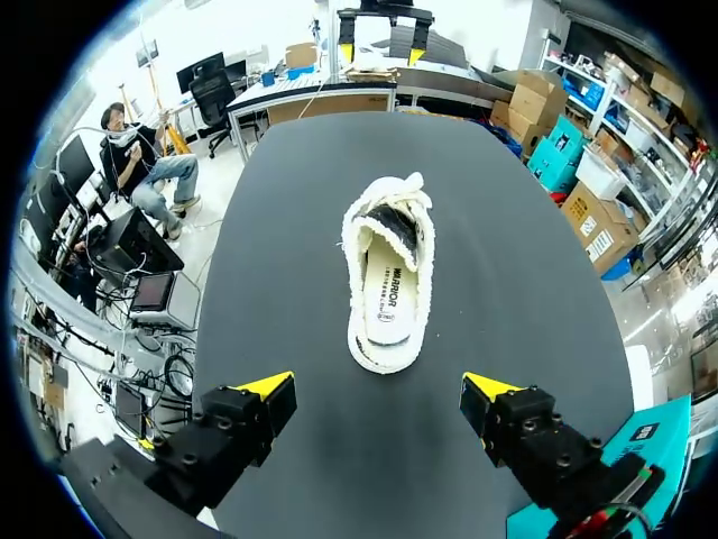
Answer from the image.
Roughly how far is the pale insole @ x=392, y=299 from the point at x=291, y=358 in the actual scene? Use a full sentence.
The pale insole @ x=392, y=299 and the point at x=291, y=358 are 12.8 cm apart.
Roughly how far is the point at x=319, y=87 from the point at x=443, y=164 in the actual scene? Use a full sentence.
The point at x=319, y=87 and the point at x=443, y=164 are 99.9 cm apart.
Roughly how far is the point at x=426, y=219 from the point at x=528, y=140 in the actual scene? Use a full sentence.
The point at x=426, y=219 and the point at x=528, y=140 are 201.3 cm apart.
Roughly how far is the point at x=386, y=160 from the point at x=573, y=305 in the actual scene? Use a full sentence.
The point at x=386, y=160 and the point at x=573, y=305 are 44.1 cm apart.
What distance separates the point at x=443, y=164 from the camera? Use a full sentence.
The distance between the lens and the point at x=443, y=164 is 43.5 cm.
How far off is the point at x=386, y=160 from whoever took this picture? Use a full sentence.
The distance from the camera to the point at x=386, y=160 is 42.7 cm.
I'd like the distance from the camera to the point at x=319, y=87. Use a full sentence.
The point at x=319, y=87 is at a depth of 88.2 cm.
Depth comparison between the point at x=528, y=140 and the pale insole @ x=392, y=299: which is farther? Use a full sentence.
Of the point at x=528, y=140 and the pale insole @ x=392, y=299, the more remote from the camera is the point at x=528, y=140.
